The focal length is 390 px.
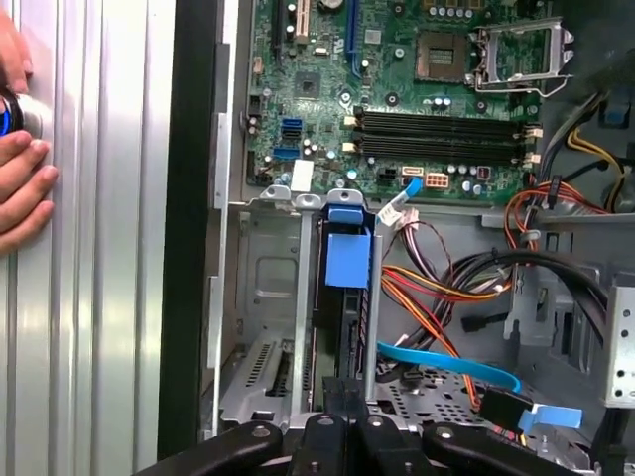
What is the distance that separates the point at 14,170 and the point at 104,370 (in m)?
0.192

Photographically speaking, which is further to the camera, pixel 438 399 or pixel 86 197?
pixel 86 197

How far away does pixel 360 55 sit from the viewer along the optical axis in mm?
329

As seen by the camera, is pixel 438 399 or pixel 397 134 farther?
pixel 397 134

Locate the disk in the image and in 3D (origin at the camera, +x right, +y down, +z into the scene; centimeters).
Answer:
(346, 262), at (1.4, 1.0, 19.6)

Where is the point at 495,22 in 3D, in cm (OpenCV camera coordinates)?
(15.0, -18.6, 32.6)

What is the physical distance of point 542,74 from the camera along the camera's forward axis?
0.308 m

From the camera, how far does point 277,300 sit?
35.3 cm

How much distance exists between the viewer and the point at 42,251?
1.169 ft

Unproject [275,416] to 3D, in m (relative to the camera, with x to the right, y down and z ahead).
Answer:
(-0.023, 0.094, 0.211)

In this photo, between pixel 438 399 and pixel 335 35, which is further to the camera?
pixel 335 35

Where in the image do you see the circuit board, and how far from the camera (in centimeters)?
(327, 89), 33.0 centimeters

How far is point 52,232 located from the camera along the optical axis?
0.356 metres

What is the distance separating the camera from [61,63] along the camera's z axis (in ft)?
1.141

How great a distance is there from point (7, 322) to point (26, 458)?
0.129 metres

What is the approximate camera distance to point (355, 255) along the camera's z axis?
0.196 m

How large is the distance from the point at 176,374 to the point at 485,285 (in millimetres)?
255

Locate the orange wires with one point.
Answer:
(413, 308)

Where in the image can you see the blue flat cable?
(446, 362)

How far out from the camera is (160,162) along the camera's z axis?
353 millimetres

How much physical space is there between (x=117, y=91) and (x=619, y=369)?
416 millimetres
